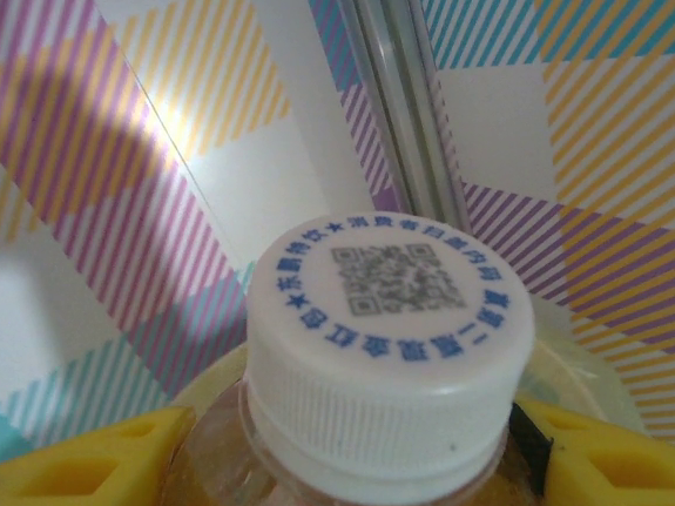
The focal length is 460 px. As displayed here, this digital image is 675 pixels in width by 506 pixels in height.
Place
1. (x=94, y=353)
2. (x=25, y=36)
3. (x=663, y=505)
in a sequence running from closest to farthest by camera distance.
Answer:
(x=663, y=505) → (x=25, y=36) → (x=94, y=353)

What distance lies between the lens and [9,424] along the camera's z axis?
11.95 inches

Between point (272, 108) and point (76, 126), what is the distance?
0.404ft

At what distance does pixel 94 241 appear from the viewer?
0.295 meters

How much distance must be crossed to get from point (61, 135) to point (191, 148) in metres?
0.075

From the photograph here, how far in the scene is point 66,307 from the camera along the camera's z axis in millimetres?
299

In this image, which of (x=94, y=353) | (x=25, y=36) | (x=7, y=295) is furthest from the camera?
(x=94, y=353)

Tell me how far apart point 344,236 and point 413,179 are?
29.7 cm

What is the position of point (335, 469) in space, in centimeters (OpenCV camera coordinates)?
(0.0, 2.8, 5.9)

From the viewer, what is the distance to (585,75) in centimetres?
23.4

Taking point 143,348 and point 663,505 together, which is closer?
point 663,505

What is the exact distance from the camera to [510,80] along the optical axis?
0.275m

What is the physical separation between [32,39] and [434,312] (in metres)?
0.289

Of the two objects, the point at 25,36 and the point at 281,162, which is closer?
the point at 25,36

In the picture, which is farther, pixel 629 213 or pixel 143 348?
pixel 143 348

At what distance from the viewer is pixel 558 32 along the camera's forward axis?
235 millimetres

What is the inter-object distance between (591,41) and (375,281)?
0.222 m

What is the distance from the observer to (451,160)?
1.181 feet

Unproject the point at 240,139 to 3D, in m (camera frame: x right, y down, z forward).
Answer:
(-0.067, -0.079, 0.319)

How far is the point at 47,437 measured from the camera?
31.7 cm

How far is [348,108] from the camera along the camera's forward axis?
0.350 metres

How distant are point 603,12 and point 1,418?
0.418m

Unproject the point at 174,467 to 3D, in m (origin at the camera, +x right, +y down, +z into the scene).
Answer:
(-0.028, 0.036, 0.077)
